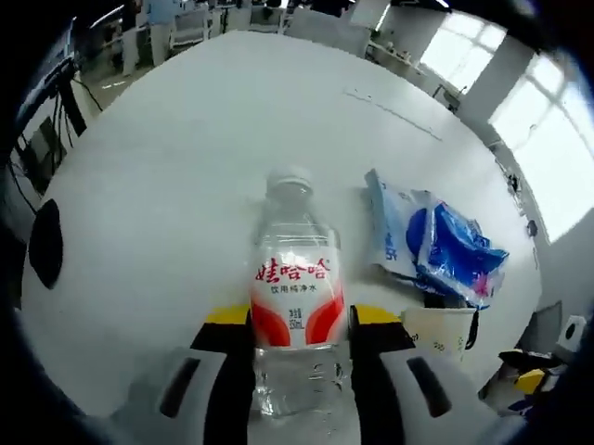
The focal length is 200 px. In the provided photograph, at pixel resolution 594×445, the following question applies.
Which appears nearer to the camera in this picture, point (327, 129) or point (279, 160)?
point (279, 160)

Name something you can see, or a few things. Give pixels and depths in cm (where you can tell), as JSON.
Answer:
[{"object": "water bottle", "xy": [295, 306]}, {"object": "blue packet", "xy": [436, 243], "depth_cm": 15.3}]

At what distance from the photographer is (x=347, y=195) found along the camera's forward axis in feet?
0.637

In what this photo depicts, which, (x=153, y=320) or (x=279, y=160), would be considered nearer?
(x=153, y=320)

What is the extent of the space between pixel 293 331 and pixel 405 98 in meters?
0.665

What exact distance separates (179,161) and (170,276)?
11.0cm

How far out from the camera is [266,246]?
9.7 cm

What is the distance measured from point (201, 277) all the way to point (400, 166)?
27.8 centimetres

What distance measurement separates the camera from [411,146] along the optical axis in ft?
0.982

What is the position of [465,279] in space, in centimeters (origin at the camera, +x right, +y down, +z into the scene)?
(17.3, 6.3, 14.8)

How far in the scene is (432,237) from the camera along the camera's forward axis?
150 mm

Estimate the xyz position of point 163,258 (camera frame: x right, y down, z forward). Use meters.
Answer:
(-0.104, 0.028, 0.117)

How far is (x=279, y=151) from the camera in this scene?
19.6 centimetres

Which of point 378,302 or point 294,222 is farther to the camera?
point 378,302

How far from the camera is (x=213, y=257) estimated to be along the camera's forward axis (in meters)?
0.131

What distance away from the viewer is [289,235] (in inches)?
3.99

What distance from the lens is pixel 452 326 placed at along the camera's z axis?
0.088 metres

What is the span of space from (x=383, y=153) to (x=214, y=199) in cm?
23.0
